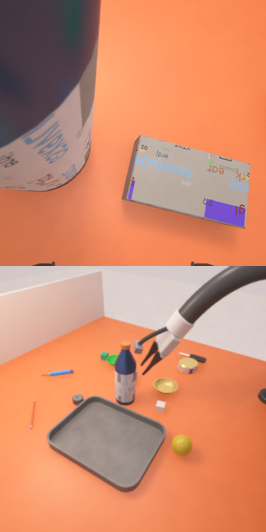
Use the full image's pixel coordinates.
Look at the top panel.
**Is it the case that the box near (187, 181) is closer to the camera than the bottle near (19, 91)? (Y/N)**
N.

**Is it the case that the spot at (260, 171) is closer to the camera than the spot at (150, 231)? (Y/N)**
N.

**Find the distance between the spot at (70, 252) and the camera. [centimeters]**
About 15.6 cm.

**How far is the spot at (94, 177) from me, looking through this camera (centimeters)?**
About 17.2 cm.

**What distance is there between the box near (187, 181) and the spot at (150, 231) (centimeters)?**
About 4.5 cm.

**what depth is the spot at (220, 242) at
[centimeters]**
About 17.6 cm.

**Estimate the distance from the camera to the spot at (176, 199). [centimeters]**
About 15.5 cm.

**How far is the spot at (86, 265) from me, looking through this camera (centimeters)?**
About 15.6 cm.

